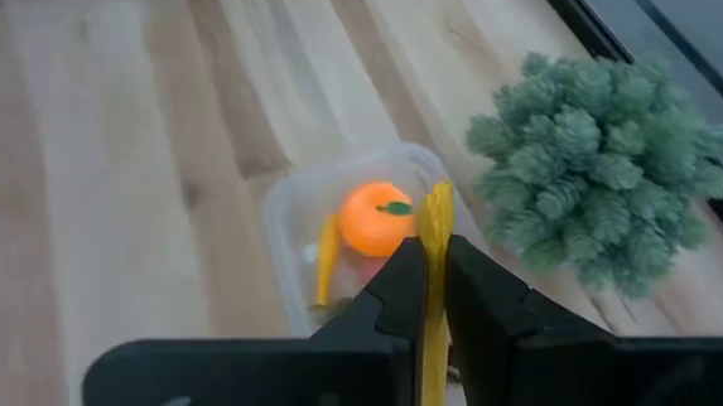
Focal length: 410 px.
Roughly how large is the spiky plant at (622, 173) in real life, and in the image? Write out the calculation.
Physical span ≈ 14.3 cm
Opposite edges: (467, 133), (714, 197)
Span in pixels = √((714 - 467)² + (197 - 133)²) = 255 px
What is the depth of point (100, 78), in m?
0.343
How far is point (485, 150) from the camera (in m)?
0.256
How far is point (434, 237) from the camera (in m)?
0.102
